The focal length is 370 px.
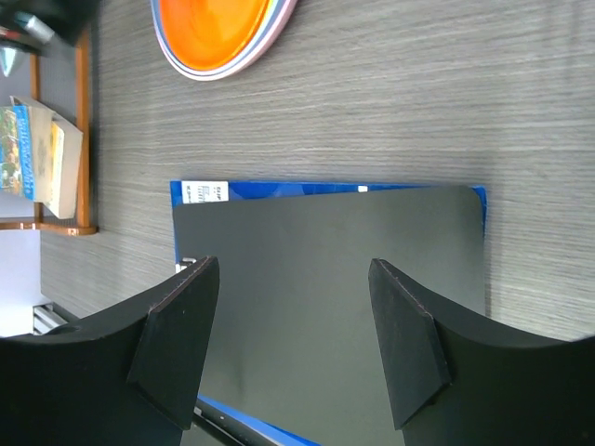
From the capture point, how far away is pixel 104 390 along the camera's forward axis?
63mm

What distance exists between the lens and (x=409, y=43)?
9.89 inches

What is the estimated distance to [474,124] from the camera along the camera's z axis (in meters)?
0.230

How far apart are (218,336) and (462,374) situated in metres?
0.345

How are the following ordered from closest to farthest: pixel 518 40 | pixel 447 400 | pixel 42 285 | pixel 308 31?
1. pixel 447 400
2. pixel 518 40
3. pixel 308 31
4. pixel 42 285

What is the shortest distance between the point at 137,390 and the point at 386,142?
0.766 ft

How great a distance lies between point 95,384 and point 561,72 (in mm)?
257

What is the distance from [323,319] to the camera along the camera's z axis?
29.5cm

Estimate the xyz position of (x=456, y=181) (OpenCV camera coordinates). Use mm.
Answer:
(104, -27, 239)

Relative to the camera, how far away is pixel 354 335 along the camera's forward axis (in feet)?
0.917

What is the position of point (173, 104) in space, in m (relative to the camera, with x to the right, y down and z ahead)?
(-0.142, -0.134, 0.410)

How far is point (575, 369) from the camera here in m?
0.044

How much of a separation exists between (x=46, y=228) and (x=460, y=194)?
22.76 inches

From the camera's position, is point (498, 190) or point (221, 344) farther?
point (221, 344)

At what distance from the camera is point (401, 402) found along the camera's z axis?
0.105m

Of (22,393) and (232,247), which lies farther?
(232,247)

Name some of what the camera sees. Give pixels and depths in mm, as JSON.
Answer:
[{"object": "black clipboard", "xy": [325, 316], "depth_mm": 293}]

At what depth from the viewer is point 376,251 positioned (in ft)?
0.859
